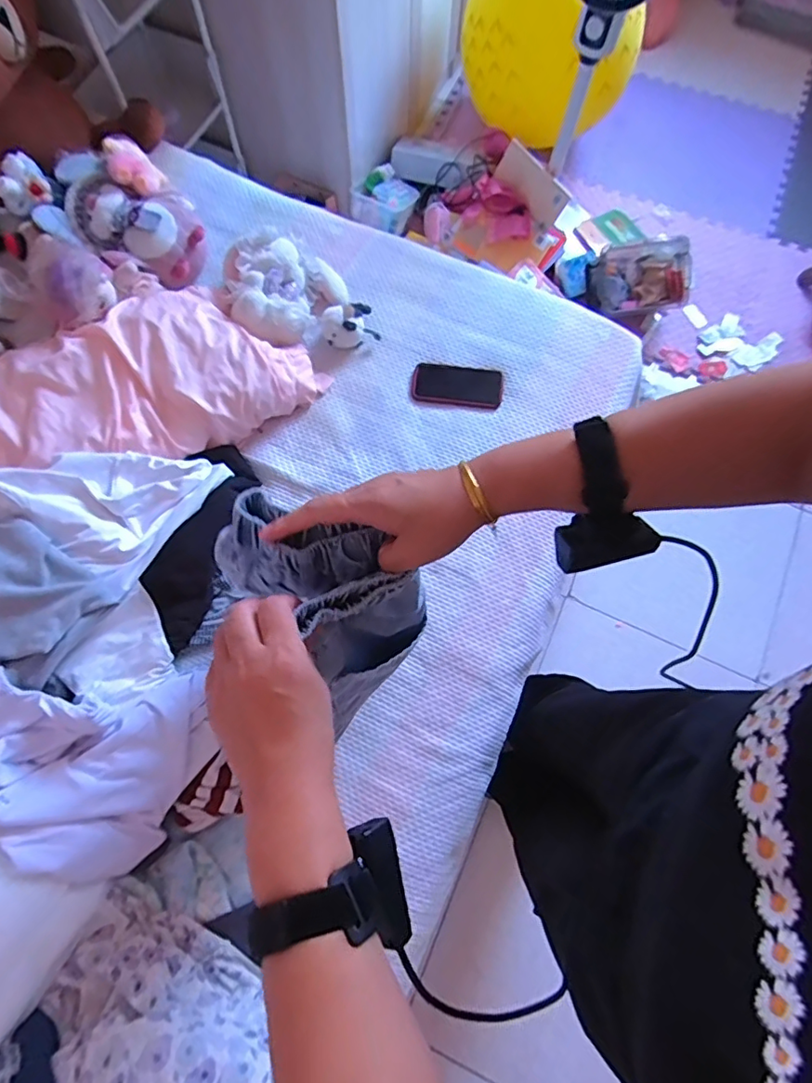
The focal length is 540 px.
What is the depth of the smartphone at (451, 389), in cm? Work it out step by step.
Edge pixels: (411, 382), (503, 391)
Physical size across the line of sight: about 17.9 cm
Apparent size = sqrt((503 - 411)^2 + (391 - 382)^2) = 92 px
Distance = focal length * physical size / apparent size = 540 * 17.9 / 92 = 105.1 cm
